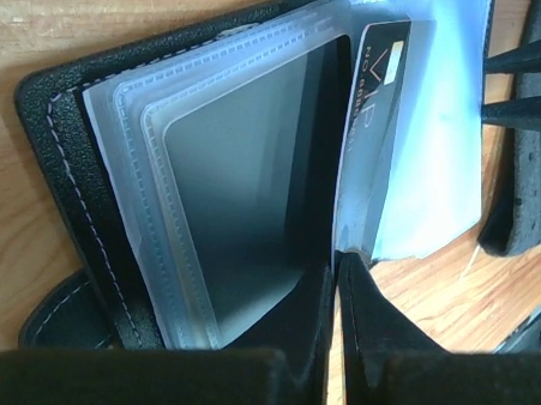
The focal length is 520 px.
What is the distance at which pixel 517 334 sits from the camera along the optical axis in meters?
0.39

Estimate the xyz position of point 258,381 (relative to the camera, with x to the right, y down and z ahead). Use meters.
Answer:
(-0.001, 0.012, 0.035)

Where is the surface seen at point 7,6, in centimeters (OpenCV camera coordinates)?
(-4.0, -3.1, 8.5)

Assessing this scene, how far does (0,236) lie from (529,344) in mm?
456

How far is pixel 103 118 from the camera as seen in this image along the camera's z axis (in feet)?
0.31

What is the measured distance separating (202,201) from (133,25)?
0.04m

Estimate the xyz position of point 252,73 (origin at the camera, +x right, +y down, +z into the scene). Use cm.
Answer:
(-0.4, -2.8, 11.3)

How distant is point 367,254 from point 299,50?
74 mm

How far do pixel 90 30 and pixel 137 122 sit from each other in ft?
0.06

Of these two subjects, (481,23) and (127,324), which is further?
(481,23)

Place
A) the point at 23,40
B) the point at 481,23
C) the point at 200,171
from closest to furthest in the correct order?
the point at 23,40 < the point at 200,171 < the point at 481,23

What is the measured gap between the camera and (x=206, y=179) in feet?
0.38

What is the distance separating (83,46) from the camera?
9.5 centimetres

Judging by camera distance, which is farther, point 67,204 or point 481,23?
point 481,23

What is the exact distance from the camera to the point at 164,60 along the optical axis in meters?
0.10

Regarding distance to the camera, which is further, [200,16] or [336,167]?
[336,167]

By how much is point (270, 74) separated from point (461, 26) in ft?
0.25

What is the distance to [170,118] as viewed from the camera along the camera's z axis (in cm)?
10.3

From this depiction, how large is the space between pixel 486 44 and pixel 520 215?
0.09 metres

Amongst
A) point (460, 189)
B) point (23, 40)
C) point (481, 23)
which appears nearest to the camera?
point (23, 40)

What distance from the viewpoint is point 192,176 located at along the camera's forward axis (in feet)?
0.36

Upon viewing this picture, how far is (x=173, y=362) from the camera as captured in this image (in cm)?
3.5

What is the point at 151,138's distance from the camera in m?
0.10
